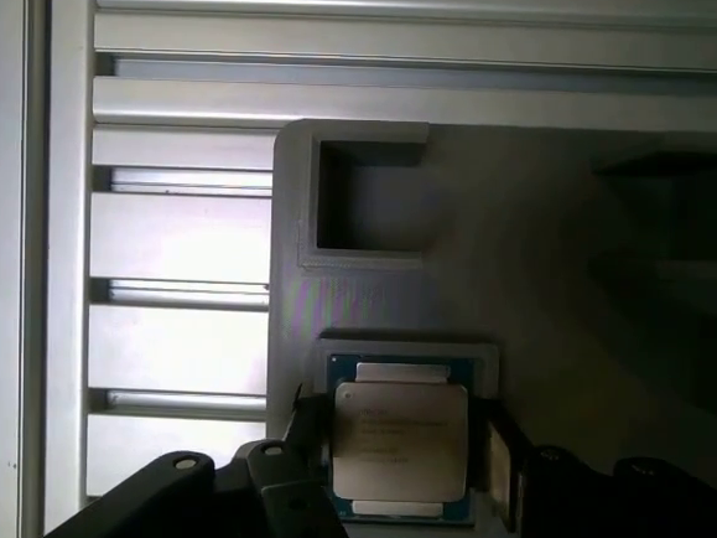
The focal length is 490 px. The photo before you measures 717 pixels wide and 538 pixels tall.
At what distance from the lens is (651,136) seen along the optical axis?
16.3 cm

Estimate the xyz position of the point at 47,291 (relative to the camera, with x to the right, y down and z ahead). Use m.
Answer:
(-0.110, 0.008, 0.173)

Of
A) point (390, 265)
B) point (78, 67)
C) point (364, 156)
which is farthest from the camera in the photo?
point (78, 67)

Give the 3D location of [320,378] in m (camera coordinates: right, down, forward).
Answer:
(-0.012, 0.036, 0.160)

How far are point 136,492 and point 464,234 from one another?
0.387 feet

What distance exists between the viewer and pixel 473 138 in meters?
0.162

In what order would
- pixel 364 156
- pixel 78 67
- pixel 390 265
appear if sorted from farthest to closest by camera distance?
pixel 78 67, pixel 364 156, pixel 390 265

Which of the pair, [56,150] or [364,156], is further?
[56,150]

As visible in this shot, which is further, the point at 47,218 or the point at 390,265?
the point at 47,218

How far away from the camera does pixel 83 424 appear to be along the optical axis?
0.175 metres

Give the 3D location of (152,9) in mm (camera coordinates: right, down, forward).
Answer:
(-72, -90, 168)

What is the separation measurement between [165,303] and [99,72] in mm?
84

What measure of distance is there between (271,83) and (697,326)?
0.166 metres

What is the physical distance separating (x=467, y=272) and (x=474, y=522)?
0.267 feet

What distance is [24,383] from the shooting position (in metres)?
0.174

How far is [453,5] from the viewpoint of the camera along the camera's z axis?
0.165m

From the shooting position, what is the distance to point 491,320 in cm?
16.4

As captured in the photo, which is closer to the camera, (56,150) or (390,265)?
(390,265)

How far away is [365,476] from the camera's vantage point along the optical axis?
15.5 cm

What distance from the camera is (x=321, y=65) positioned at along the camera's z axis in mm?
167

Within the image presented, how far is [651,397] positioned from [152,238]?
0.180 m

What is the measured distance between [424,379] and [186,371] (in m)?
0.084

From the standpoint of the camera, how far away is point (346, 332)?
167 mm
